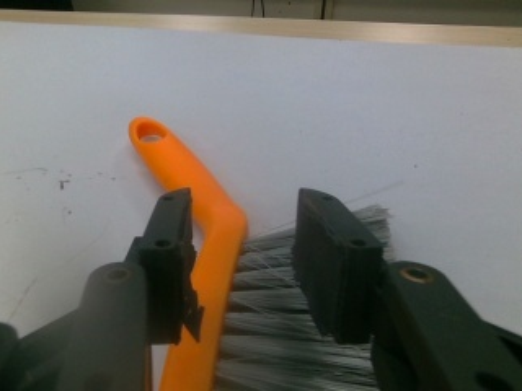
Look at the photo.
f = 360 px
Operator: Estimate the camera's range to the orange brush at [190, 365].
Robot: Somewhere near 0.112 m.
